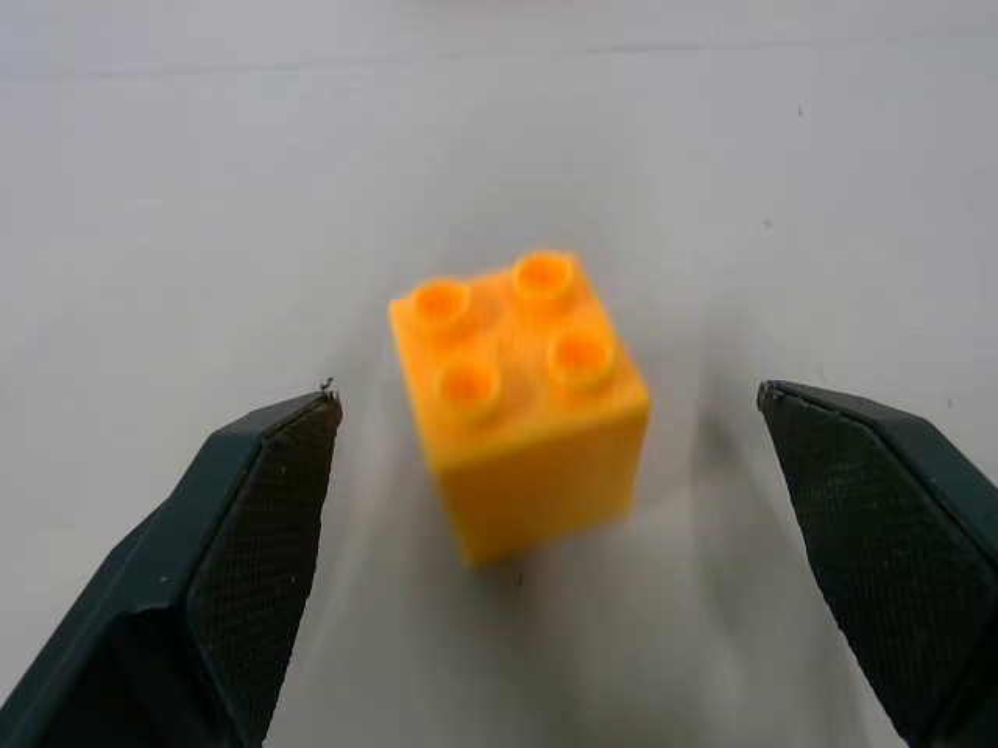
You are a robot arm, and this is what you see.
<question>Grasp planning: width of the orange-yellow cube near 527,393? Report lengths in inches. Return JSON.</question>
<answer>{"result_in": 1.3}</answer>
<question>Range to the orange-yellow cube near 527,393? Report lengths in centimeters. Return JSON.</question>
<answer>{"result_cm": 9.1}</answer>
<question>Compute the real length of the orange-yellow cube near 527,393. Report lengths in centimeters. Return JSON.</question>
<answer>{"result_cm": 4.7}</answer>
